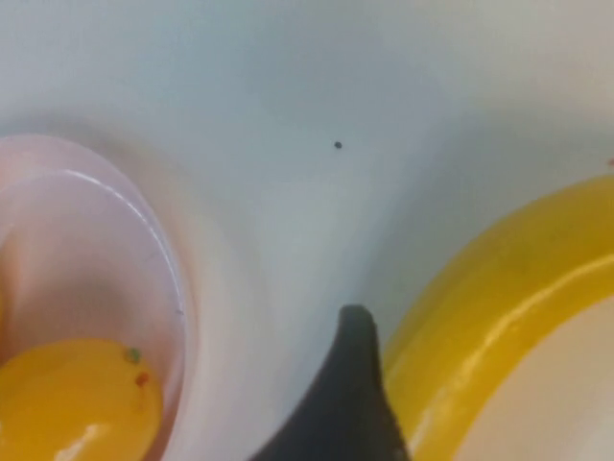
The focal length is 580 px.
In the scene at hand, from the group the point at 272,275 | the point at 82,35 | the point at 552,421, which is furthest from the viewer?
the point at 82,35

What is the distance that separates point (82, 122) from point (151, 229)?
0.08m

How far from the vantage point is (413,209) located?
0.23 meters

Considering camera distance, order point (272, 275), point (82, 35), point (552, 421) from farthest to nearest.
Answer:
1. point (82, 35)
2. point (272, 275)
3. point (552, 421)

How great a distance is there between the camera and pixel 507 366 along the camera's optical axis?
18.8cm

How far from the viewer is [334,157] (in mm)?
242

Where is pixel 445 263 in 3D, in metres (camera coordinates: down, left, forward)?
(0.008, -0.053, 0.221)

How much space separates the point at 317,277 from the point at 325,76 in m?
0.09

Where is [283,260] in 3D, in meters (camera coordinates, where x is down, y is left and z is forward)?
(0.008, 0.009, 0.247)

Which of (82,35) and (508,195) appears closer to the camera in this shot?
(508,195)

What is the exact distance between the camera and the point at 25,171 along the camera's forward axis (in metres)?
0.29

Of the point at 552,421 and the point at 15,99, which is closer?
the point at 552,421

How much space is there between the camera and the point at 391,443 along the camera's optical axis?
0.07 meters

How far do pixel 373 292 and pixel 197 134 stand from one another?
110 mm

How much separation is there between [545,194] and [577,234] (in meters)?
0.04

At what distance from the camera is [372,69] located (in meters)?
0.24

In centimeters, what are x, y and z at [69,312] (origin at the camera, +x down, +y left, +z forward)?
(3.4, 11.4, 28.4)

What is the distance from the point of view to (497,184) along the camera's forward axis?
21.7 centimetres

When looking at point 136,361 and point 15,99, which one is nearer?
point 136,361

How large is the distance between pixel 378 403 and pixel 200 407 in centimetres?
19.0

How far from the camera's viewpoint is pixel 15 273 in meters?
0.30

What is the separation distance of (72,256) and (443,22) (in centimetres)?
20.0

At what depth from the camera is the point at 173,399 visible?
255 millimetres
